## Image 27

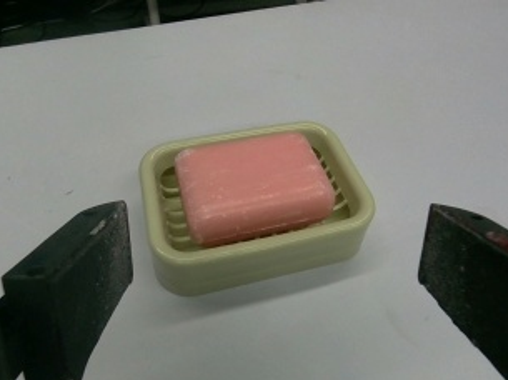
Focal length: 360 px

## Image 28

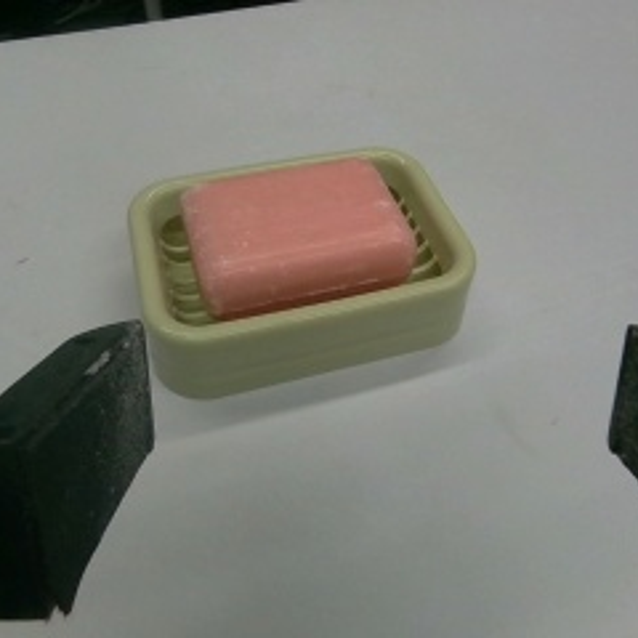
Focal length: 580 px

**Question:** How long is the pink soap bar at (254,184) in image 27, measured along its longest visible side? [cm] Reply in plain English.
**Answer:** I'd guess 7.6 cm.

